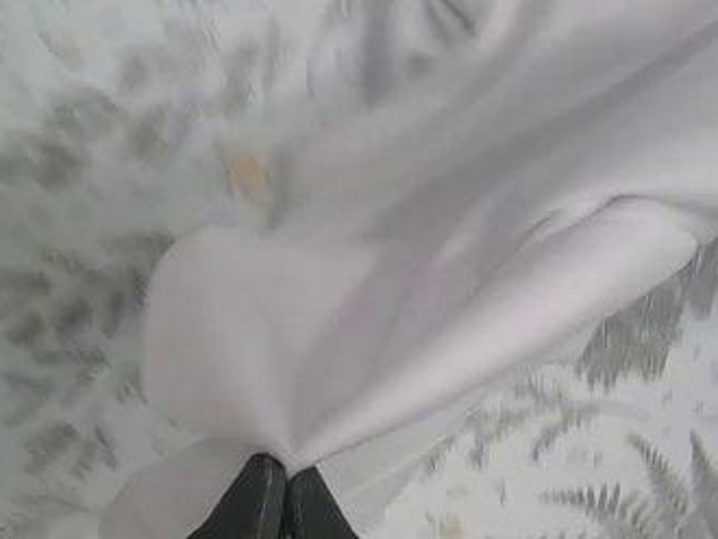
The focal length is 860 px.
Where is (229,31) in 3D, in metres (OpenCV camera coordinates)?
(-0.044, -0.079, 0.294)

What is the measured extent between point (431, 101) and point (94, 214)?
124mm

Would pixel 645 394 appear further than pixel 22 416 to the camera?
Yes

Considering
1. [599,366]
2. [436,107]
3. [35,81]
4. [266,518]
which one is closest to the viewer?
[266,518]

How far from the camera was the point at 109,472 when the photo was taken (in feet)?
1.007

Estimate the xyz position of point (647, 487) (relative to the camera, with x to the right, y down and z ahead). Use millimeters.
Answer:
(120, 91, 357)

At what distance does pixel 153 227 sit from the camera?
29.8cm

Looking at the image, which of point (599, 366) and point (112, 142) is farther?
point (599, 366)

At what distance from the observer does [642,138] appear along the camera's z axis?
10.99 inches

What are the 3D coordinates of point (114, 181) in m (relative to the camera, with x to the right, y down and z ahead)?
(-0.084, -0.030, 0.292)

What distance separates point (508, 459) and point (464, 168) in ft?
0.388

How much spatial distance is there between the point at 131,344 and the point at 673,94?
0.200 meters

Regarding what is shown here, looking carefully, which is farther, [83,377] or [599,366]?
[599,366]

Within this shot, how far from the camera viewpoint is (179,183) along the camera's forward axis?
29.7 cm

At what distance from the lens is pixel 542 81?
0.313m

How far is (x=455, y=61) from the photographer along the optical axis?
0.311m

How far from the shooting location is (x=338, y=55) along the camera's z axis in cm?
30.3

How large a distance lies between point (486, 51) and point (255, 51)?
0.080 m

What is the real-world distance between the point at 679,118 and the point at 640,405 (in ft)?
0.402

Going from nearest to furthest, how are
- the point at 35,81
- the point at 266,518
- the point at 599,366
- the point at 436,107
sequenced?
1. the point at 266,518
2. the point at 35,81
3. the point at 436,107
4. the point at 599,366

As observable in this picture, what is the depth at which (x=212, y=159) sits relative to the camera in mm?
299

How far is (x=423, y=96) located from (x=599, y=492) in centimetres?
17.6

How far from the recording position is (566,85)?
31.3 centimetres
